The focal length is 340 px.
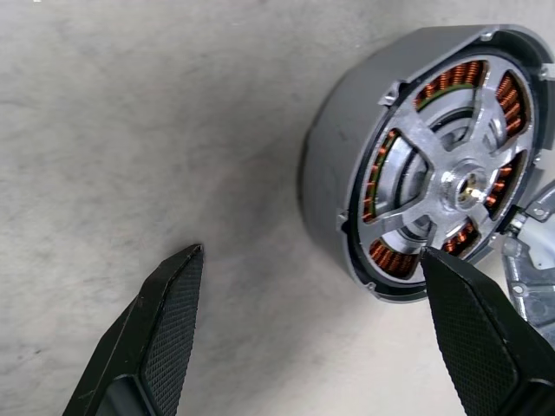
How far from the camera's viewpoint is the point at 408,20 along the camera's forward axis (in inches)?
4.17

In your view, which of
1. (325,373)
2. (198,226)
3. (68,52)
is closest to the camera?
(68,52)

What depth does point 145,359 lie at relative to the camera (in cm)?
6.2

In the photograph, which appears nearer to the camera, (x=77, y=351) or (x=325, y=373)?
(x=77, y=351)

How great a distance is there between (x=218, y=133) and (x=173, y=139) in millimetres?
12

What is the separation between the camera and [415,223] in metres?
0.11

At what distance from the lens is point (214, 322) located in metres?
0.11

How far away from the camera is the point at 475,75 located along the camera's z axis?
101 mm

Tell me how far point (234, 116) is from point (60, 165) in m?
0.04

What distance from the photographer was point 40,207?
0.08 m

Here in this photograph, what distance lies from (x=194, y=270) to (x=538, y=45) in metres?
0.12

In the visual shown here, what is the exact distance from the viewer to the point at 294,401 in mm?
149

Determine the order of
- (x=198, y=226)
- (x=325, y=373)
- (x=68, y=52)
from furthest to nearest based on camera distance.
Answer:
1. (x=325, y=373)
2. (x=198, y=226)
3. (x=68, y=52)

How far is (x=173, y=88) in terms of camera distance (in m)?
0.08

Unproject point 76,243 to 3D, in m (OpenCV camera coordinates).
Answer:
(-0.047, 0.009, 0.083)

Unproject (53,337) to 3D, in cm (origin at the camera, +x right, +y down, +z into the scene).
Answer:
(-5.6, 3.4, 8.7)

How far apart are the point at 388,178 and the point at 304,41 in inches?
1.75

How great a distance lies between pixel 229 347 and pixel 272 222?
49 mm

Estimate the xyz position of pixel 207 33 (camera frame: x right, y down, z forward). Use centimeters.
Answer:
(-1.5, -4.0, 8.0)

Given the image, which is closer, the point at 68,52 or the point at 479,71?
the point at 68,52

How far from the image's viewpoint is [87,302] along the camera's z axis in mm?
88

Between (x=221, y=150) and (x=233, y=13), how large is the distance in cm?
3.3

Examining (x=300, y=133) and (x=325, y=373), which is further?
(x=325, y=373)
